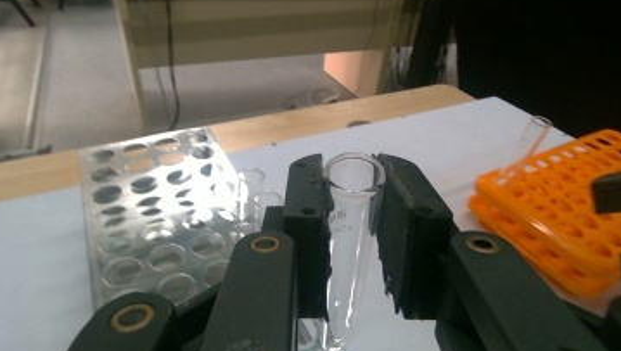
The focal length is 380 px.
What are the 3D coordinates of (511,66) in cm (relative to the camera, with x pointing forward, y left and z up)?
(125.1, -67.0, 36.4)

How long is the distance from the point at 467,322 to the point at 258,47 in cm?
159.7

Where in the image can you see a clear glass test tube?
(352, 177)

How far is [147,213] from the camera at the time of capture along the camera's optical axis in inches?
9.35

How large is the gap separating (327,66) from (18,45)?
1.985 meters

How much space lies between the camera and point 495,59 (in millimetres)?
1309

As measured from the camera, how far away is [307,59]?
2.522 metres

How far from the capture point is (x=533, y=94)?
3.892 feet

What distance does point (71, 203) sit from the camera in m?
0.343

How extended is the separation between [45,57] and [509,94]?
8.347 ft

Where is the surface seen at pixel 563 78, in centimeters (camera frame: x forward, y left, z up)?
(108.7, -73.4, 28.2)

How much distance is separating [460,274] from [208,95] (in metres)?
2.042

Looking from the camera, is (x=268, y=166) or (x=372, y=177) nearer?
(x=372, y=177)

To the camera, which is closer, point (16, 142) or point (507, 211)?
point (507, 211)

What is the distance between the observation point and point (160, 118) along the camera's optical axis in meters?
1.751

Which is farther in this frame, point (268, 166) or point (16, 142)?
point (16, 142)

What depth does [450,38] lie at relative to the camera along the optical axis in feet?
4.815

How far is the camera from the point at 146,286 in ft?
0.640

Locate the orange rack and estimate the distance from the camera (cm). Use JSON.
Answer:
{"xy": [569, 201], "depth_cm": 32.4}
